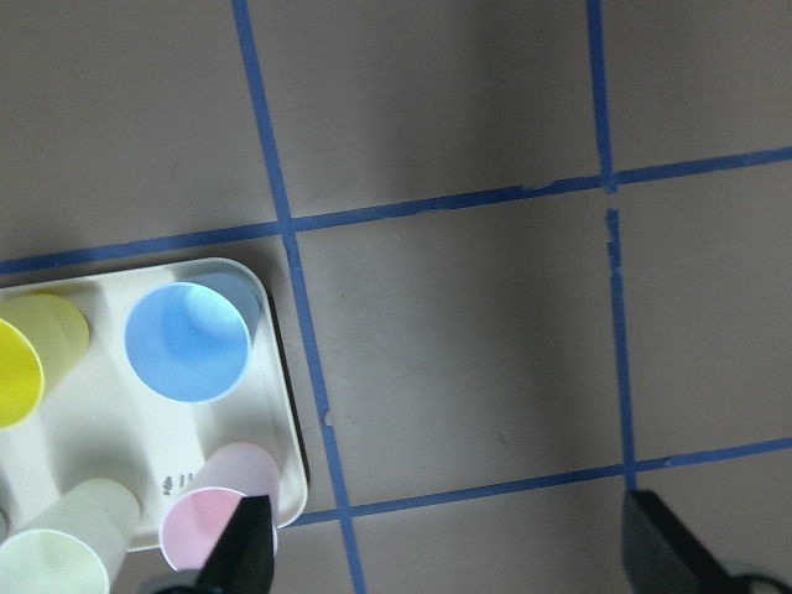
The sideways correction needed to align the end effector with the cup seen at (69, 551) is 23.2 cm left.
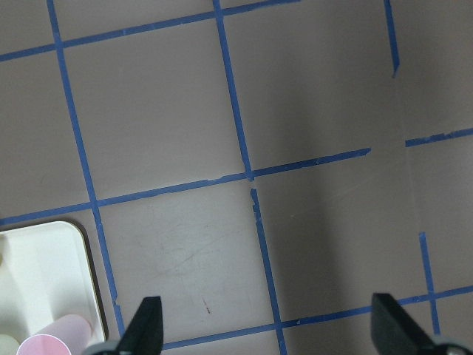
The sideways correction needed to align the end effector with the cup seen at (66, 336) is 24.8 cm left.
